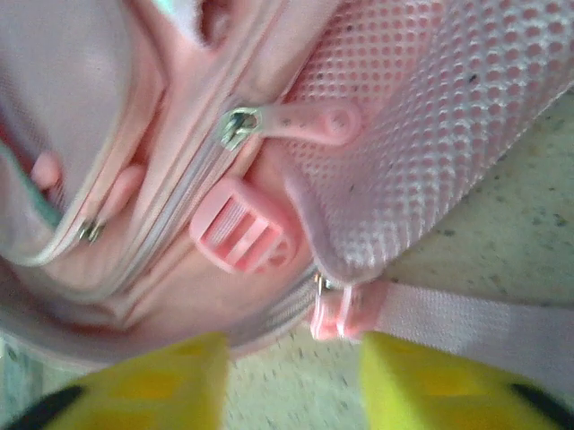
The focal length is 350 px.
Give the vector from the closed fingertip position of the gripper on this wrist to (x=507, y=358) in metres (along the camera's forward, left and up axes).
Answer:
(0.018, -0.068, -0.010)

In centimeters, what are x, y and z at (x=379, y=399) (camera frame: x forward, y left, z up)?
(7.4, -1.9, -3.8)

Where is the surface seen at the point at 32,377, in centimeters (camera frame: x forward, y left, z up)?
(34.2, 25.2, -15.7)

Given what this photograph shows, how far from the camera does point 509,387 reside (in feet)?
0.203

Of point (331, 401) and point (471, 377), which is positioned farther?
point (331, 401)

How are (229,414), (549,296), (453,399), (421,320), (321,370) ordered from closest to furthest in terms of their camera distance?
(453,399), (549,296), (421,320), (321,370), (229,414)

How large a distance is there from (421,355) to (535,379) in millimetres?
61

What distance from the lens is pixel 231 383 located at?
18.4 centimetres

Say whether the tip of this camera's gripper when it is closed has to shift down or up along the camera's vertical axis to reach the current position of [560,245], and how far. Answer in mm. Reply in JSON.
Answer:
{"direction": "up", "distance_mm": 27}

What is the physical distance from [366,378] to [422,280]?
0.052m

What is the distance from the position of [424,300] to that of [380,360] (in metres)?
0.059

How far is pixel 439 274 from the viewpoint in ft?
0.398

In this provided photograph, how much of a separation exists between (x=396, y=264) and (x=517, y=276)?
1.50 inches

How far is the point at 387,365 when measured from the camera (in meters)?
0.071

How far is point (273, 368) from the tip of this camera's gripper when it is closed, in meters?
0.083

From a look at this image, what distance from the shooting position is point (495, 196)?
111 millimetres

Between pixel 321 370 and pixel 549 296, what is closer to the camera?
pixel 549 296

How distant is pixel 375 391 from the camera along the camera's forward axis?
7.7 centimetres

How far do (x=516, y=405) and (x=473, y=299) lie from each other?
0.063 meters

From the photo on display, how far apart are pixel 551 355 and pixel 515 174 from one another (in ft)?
0.182

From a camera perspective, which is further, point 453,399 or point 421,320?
point 421,320

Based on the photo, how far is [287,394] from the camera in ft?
0.533

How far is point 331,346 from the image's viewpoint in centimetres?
14.8

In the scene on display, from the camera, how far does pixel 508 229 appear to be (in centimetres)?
10.9

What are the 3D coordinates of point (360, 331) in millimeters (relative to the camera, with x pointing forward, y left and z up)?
(132, -27, -42)

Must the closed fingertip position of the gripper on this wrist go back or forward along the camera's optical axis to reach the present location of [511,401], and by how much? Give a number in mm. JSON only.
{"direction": "back", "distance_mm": 35}

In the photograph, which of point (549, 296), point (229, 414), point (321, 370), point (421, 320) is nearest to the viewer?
point (549, 296)
